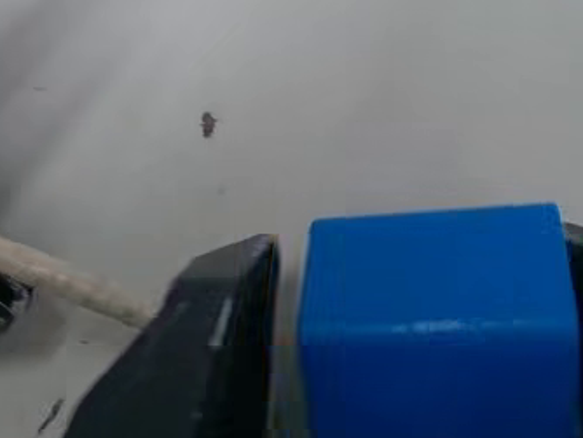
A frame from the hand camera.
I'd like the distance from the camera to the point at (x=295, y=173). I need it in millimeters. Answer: From the lens, the point at (x=295, y=173) is about 122mm away.
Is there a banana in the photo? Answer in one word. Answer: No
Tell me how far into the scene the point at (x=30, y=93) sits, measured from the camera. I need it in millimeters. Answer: Judging by eye, the point at (x=30, y=93) is 155mm from the camera.
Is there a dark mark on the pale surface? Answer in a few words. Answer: Yes, there is.
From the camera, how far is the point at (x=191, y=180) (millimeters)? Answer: Relative to the camera, the point at (x=191, y=180) sits at a depth of 127mm.
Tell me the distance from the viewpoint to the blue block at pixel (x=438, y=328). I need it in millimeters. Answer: From the viewpoint of this photo, the blue block at pixel (x=438, y=328) is 75mm away.
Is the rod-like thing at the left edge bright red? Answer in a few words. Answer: No, it's cream or beige.
